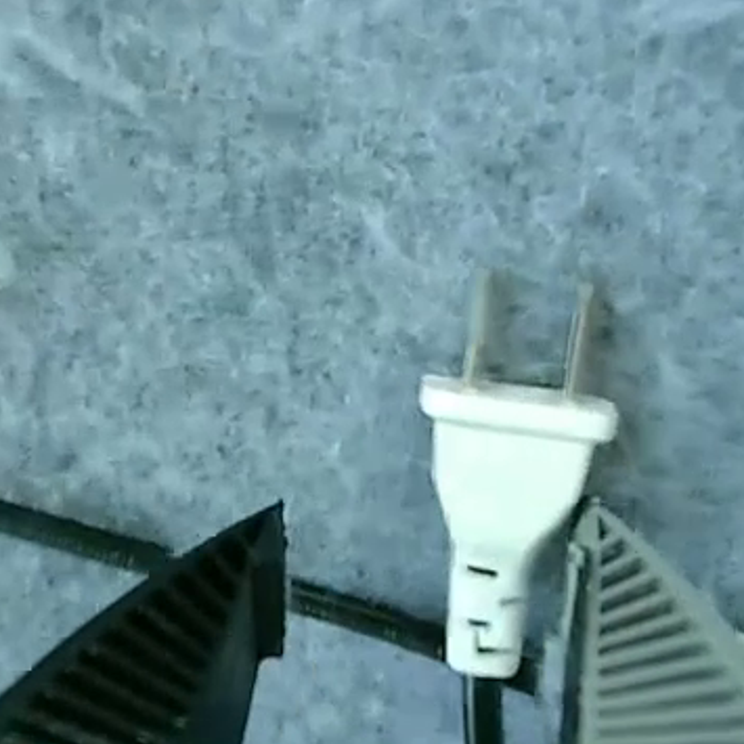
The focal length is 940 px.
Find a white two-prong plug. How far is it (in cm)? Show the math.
Position in the image: (512, 449)
Endpoints: (435, 482), (589, 466)
Size in pixels = √((589 − 435)² + (482 − 466)²) = 155 px
Actual size ≈ 2.0 cm
Depth = focal length × actual size ÷ size in pixels = 940 × 2.0 ÷ 155 = 12.1 cm
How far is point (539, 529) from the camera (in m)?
0.125
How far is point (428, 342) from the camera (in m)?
0.128
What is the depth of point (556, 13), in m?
0.110
